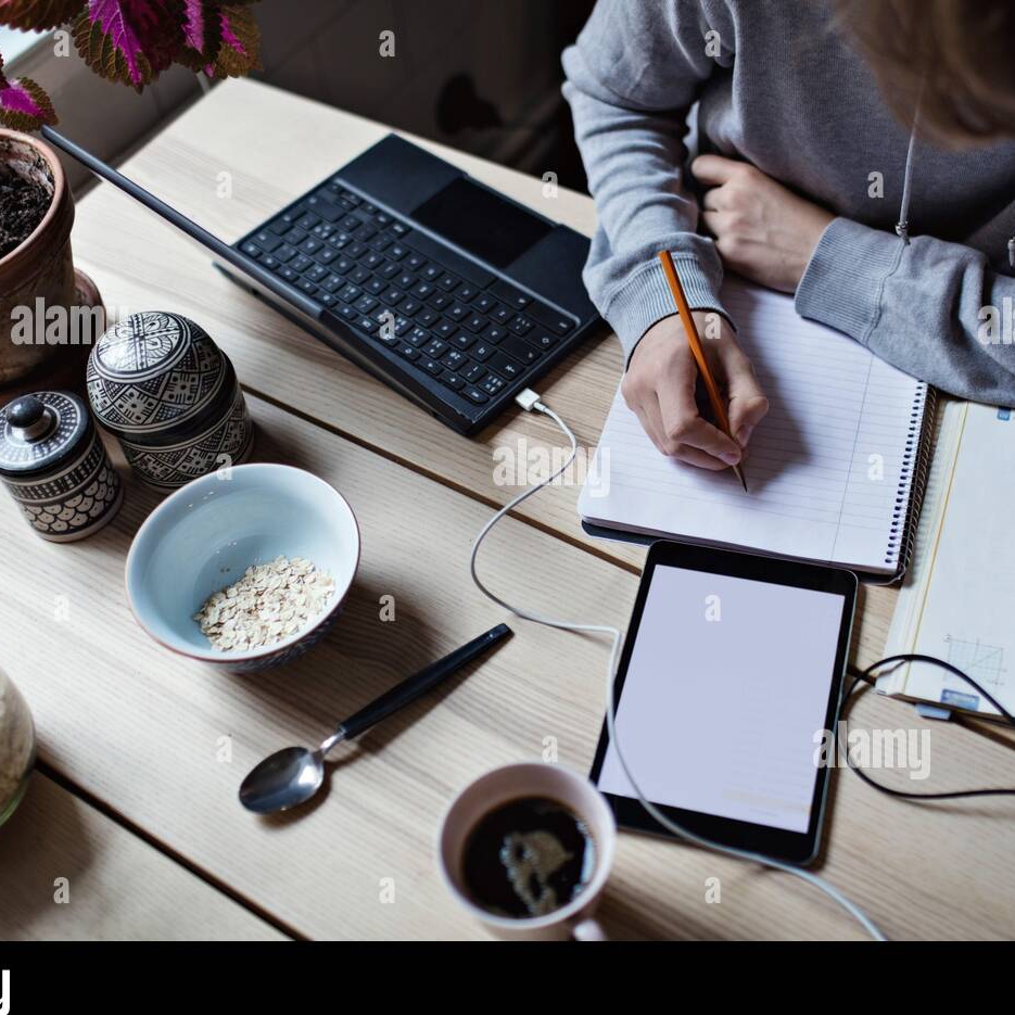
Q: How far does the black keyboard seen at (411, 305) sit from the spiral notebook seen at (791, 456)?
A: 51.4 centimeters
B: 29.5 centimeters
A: B
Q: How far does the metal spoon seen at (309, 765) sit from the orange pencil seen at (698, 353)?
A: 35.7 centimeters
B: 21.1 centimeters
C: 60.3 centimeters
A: A
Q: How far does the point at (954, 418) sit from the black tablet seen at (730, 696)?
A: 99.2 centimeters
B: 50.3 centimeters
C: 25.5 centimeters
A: C
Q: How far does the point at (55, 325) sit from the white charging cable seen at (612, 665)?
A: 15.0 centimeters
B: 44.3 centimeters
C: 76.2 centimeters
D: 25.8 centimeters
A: B
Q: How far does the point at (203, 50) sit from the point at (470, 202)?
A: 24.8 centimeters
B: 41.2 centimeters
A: A
